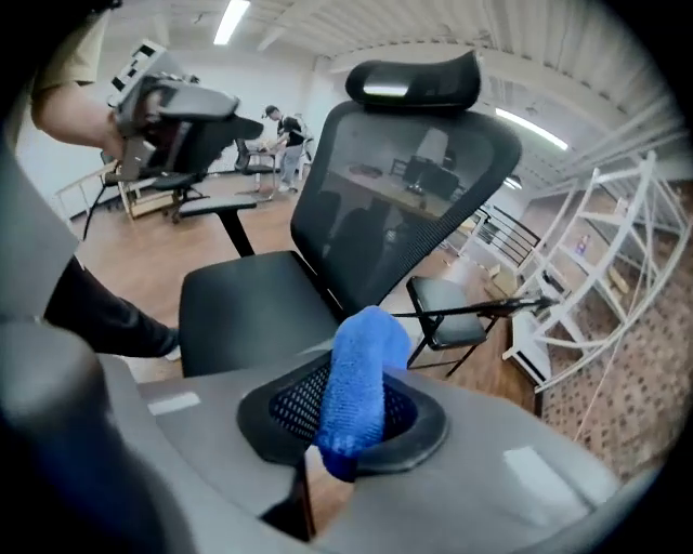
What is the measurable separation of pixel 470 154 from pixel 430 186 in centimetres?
8.7

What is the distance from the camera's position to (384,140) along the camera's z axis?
0.959 ft

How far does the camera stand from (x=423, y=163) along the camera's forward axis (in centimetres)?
24.6

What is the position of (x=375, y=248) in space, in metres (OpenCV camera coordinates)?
(0.056, -0.051, 0.333)

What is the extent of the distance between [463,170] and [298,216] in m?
0.468

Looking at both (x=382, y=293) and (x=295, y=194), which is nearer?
(x=382, y=293)

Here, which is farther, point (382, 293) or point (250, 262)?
point (250, 262)

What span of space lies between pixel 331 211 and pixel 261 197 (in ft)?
7.814

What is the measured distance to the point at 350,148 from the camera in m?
0.354

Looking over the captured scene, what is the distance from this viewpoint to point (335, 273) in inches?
16.81

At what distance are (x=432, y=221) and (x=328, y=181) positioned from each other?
30.2cm

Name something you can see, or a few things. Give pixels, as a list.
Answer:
- blue cloth (357,383)

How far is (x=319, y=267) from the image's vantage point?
484 millimetres

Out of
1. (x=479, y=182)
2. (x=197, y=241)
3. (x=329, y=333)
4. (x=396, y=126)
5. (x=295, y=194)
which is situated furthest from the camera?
(x=295, y=194)

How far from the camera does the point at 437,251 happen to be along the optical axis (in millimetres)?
2221

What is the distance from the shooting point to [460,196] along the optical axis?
212 mm

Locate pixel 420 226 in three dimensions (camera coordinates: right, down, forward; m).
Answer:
(0.126, -0.081, 0.264)

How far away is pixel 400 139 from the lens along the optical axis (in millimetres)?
270
